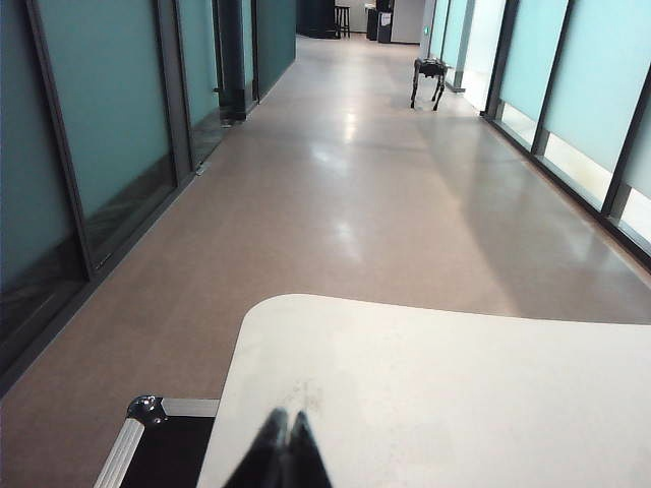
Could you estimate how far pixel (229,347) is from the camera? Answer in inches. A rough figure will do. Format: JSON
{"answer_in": 53}
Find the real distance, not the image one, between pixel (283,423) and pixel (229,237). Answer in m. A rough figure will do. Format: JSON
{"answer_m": 1.69}
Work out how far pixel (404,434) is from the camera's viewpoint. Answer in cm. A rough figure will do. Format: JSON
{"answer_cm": 29}
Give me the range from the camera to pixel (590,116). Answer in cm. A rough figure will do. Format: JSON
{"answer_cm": 233}
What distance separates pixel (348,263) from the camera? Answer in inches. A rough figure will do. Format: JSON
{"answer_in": 71}
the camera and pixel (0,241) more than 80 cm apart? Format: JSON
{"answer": true}
